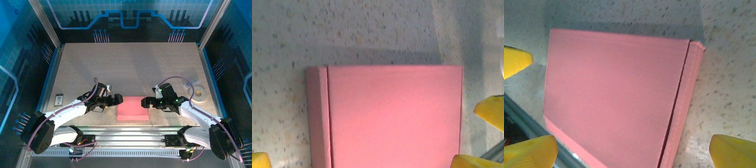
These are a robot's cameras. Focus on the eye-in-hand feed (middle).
Q1. how much do we shift the wrist sideways to center the fingers on the box at 390,134
Roughly is fine.
A1. 26 mm right

Q2. What's the camera's distance to the box at 390,134? Roughly is fine.
A2. 157 mm

